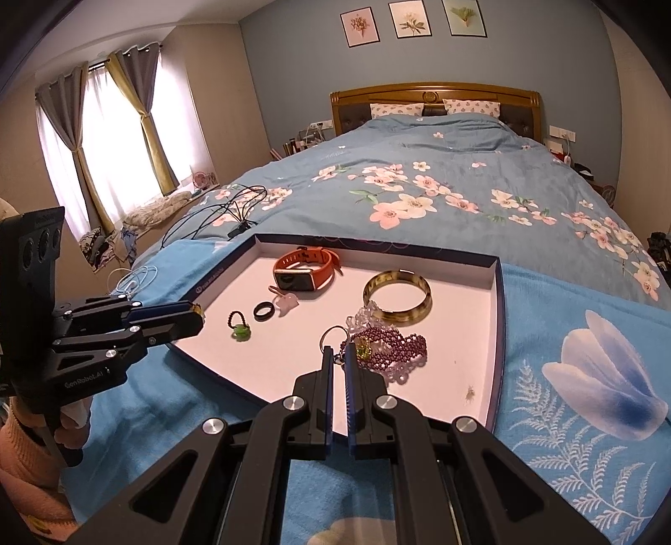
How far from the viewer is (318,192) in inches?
23.97

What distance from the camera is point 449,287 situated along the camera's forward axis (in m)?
0.229

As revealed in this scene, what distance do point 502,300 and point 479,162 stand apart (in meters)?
0.966

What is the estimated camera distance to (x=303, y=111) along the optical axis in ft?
7.013

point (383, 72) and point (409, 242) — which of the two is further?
point (383, 72)

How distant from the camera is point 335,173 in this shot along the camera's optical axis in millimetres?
752

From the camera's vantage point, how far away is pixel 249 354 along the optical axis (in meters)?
0.213

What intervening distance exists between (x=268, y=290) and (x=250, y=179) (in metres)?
1.060

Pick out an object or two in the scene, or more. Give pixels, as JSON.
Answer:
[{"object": "silver metal ring", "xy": [334, 328]}, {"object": "purple bead bracelet", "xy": [390, 342]}]

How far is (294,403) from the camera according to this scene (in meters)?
0.078

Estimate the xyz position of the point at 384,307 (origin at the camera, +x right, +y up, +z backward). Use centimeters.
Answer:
(4.3, -1.5, -22.7)

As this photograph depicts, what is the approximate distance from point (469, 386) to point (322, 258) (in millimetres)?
204

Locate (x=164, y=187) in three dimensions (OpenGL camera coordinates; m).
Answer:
(-1.675, 0.997, -1.942)

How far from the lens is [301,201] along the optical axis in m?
0.602

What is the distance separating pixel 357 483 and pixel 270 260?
0.275 meters

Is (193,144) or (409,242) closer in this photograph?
(409,242)

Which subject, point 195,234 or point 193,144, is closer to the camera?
point 195,234

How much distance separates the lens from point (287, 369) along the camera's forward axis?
195mm
